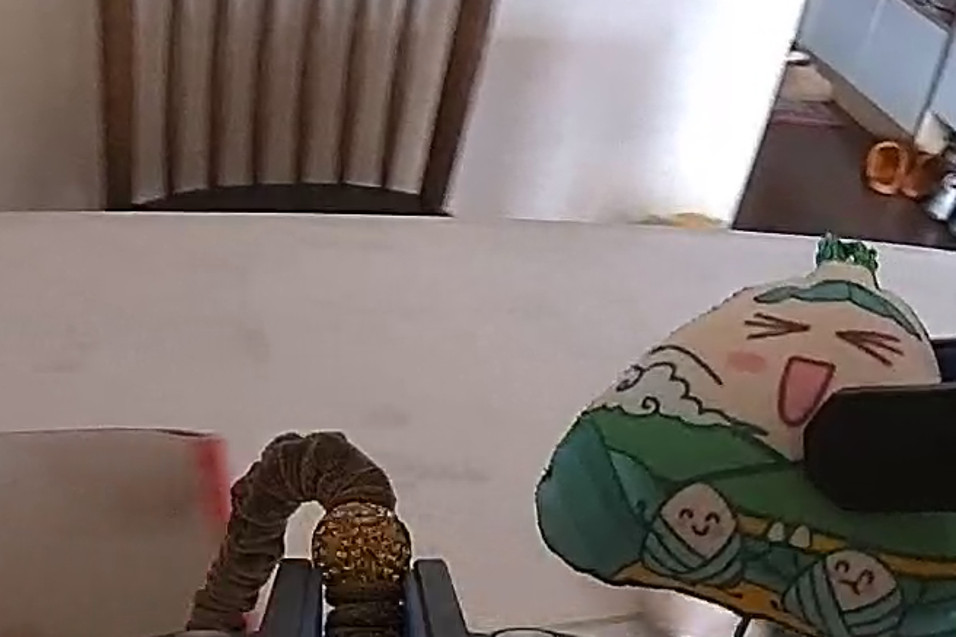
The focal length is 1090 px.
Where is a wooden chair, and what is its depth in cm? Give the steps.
Position in the image: (299, 56)
Opposite edges: (100, 48), (483, 54)
Size in the image = √((483 - 100)² + (54 - 48)²) = 383 px
Physical size ≈ 44.1 cm
Depth = focal length × physical size / size in the image = 1090 × 44.1 / 383 = 125.5 cm
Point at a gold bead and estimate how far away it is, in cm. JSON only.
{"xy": [366, 545], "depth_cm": 14.9}
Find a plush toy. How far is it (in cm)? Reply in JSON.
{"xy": [751, 478], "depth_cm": 15.4}
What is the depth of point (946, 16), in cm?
256.1
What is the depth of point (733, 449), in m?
0.156
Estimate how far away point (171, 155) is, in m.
1.265
